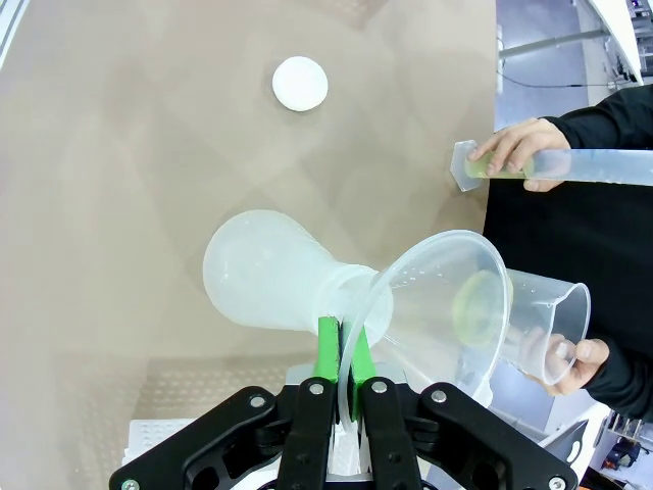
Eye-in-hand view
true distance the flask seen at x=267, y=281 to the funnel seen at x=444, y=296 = 20.2cm
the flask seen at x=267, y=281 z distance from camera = 33.5cm
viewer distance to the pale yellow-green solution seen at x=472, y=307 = 16.4cm
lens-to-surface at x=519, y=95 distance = 196.1cm
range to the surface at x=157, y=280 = 29.0cm
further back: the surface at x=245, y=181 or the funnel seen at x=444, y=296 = The surface at x=245, y=181
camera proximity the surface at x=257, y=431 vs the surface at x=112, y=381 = The surface at x=257, y=431
